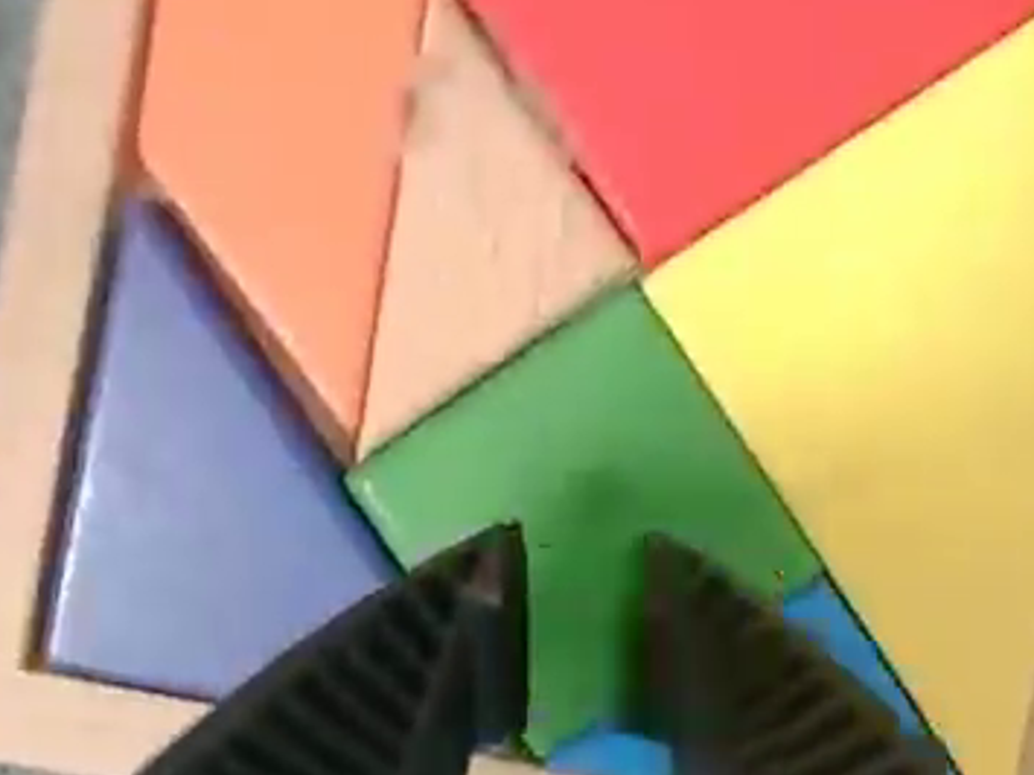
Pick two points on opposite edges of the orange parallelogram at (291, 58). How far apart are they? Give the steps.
Real size ≈ 2.7 cm
Endpoints: (149, 38), (408, 76)
Apparent size = √((408 - 149)² + (76 - 38)²) = 262 px
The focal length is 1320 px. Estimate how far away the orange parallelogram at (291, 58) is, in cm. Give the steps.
Distance = focal length × real size / apparent size = 1320 × 2.7 / 262 = 13.6 cm
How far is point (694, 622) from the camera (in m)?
0.114
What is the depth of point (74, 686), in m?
0.141
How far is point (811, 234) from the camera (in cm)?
13.9
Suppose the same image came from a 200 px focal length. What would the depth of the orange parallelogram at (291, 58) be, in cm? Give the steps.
Distance = focal length × real size / apparent size = 200 × 2.7 / 262 = 2.1 cm
